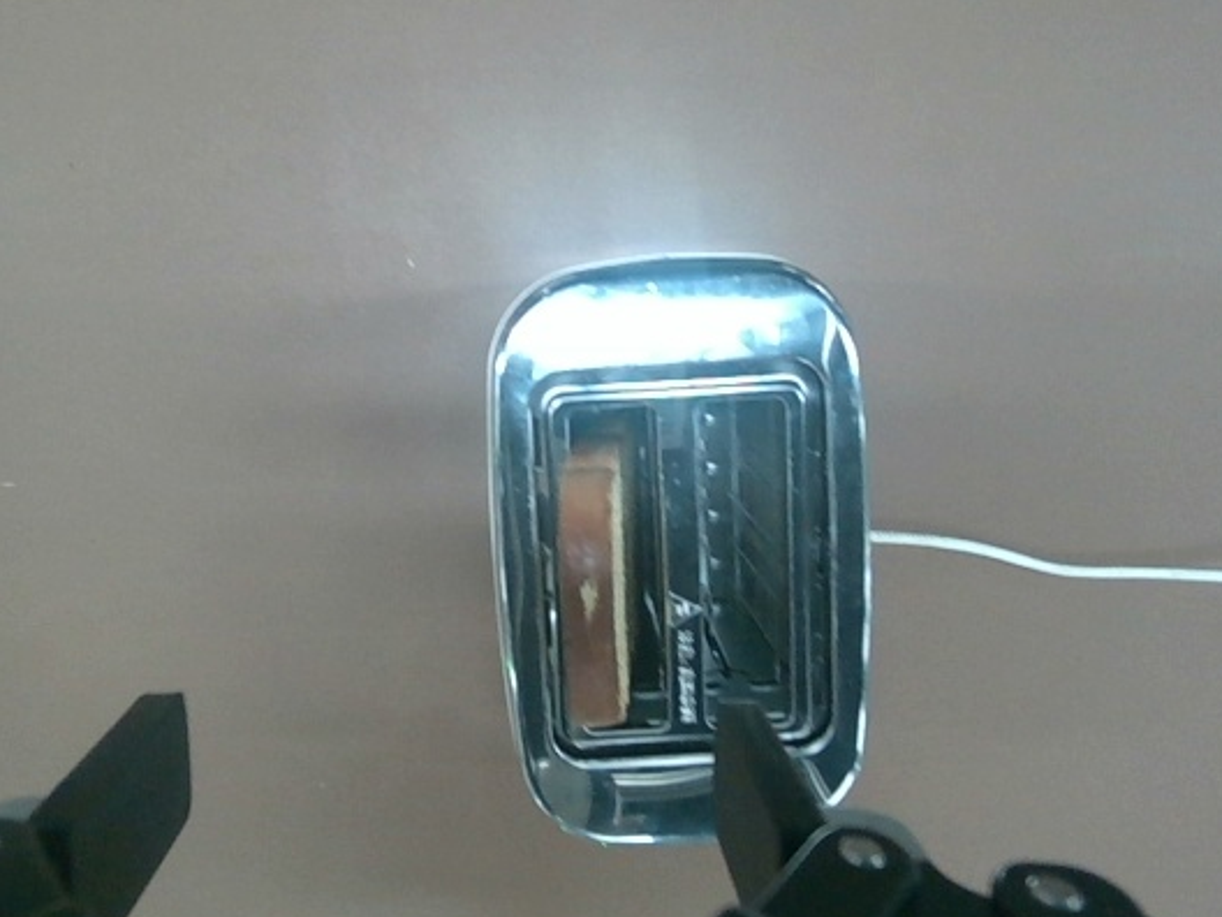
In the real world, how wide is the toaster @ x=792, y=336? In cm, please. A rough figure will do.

Approximately 15 cm.

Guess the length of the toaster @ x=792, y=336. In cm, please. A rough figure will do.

Probably 25 cm.

